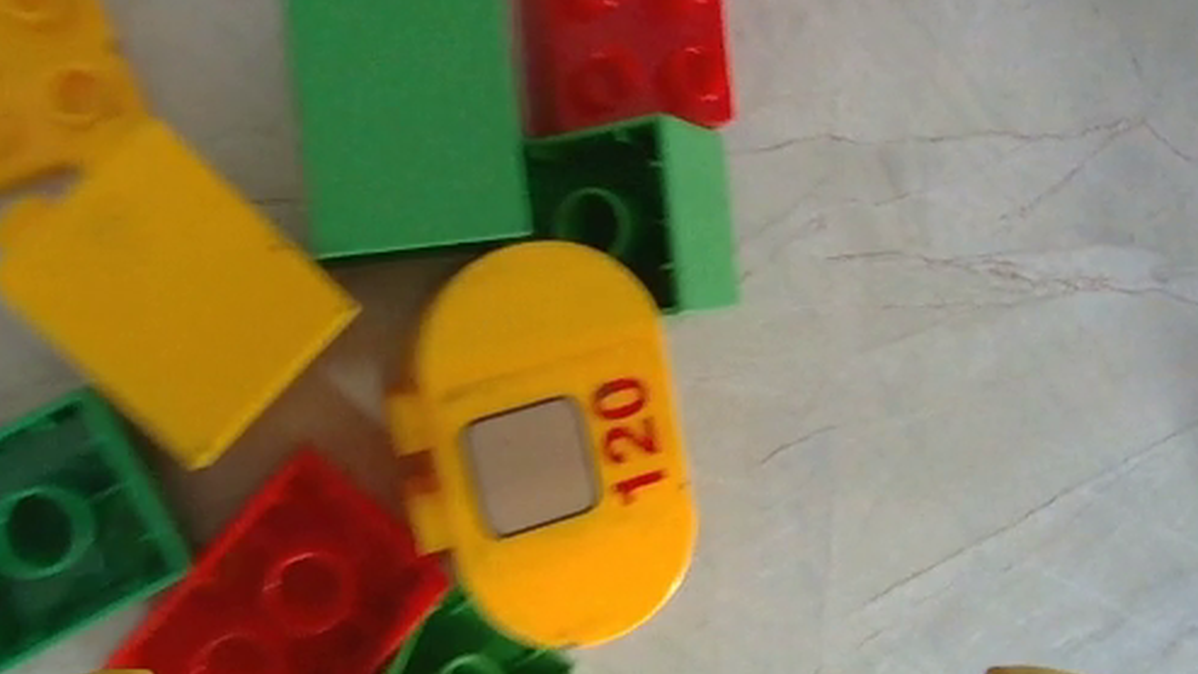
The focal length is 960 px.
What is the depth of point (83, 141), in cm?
14.6
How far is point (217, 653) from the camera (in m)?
0.144
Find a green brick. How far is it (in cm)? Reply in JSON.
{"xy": [398, 66], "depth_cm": 13.7}
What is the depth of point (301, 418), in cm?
16.7
